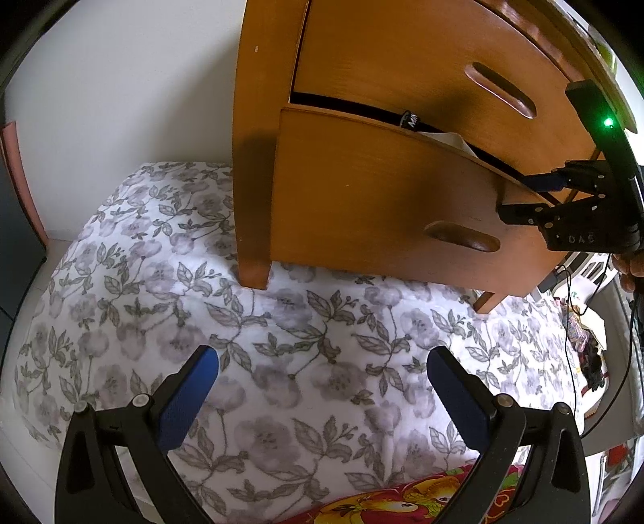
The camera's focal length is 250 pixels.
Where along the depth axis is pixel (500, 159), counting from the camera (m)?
0.191 m
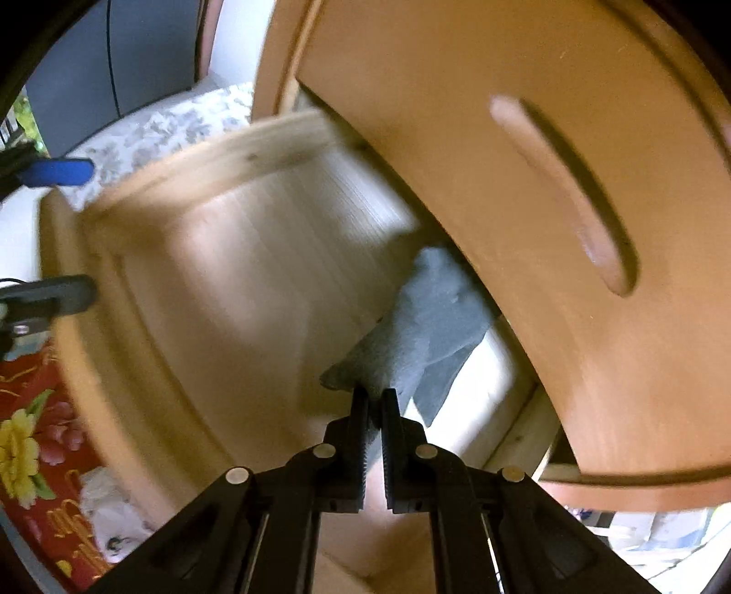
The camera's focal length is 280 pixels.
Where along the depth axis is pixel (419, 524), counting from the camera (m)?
0.192 m
